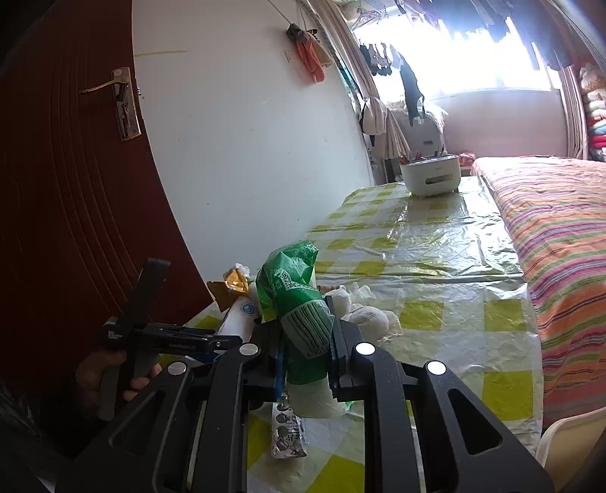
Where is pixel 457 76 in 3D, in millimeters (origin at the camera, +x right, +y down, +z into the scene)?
(1633, -1835, 1549)

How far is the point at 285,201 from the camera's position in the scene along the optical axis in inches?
36.51

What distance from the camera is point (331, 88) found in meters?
1.249

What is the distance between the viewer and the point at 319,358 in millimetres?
93

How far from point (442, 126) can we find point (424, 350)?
2131 mm

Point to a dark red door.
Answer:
(56, 189)

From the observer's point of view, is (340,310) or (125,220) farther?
(125,220)

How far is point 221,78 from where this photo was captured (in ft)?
2.158

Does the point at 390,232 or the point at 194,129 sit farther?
the point at 194,129

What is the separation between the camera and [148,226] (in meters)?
0.396

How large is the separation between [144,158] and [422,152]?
2.089 m

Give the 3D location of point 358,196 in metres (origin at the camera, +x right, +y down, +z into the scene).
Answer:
(0.228, -0.221, 0.955)

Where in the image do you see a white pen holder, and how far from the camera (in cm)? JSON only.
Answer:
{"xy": [430, 178], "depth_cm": 63.0}

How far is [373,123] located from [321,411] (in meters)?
1.798

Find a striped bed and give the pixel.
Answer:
[561,227]

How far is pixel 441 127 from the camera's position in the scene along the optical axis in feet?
5.183

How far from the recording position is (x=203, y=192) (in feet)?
2.144

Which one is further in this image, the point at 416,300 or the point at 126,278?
the point at 126,278

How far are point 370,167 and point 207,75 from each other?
134.9 centimetres

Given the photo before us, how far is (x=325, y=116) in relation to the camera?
118.5 centimetres
